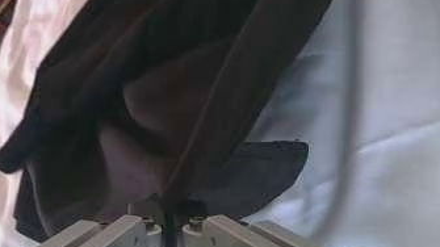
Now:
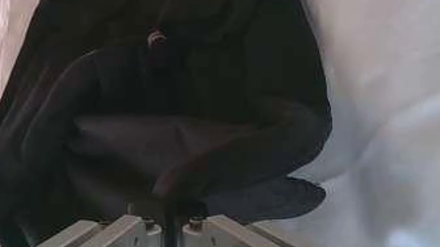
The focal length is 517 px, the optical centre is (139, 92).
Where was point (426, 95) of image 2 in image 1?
out of view
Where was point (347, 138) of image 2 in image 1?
out of view
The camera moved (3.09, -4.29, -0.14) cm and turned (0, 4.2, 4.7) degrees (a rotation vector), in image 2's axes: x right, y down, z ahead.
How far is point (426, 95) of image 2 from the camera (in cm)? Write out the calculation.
In image 1: out of view, so can't triangulate
Estimated depth ≈ 25.4 cm
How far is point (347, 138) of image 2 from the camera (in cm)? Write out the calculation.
In image 1: out of view, so can't triangulate
Estimated depth ≈ 27.9 cm
